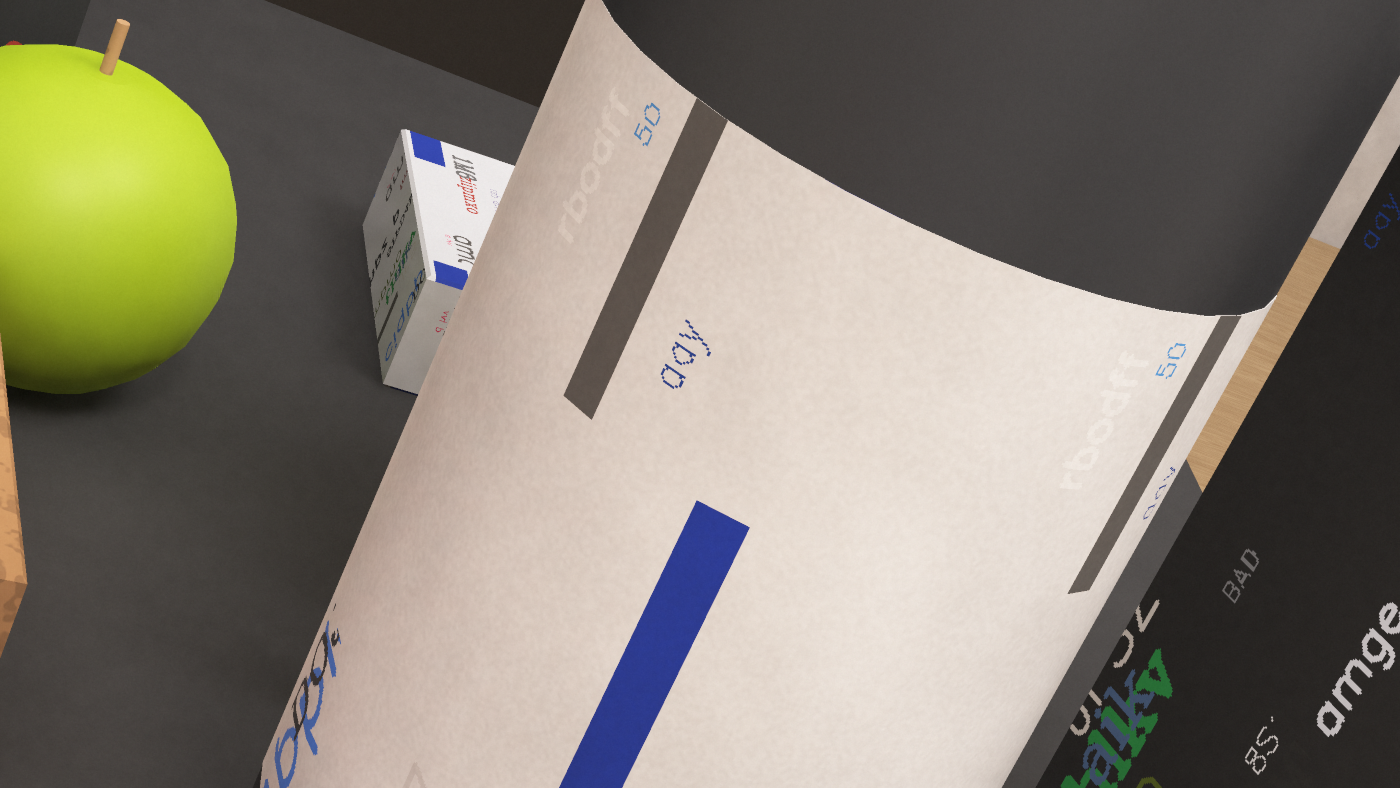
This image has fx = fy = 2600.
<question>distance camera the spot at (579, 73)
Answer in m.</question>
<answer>0.292</answer>
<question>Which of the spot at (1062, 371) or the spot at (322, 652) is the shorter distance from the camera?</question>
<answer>spot at (1062, 371)</answer>
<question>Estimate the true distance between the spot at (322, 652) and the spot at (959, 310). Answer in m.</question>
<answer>0.102</answer>
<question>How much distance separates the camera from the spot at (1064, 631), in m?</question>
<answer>0.303</answer>
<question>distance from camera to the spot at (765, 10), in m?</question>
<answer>0.268</answer>
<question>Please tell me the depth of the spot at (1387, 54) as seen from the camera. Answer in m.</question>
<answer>0.276</answer>
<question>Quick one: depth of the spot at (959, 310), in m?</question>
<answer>0.269</answer>
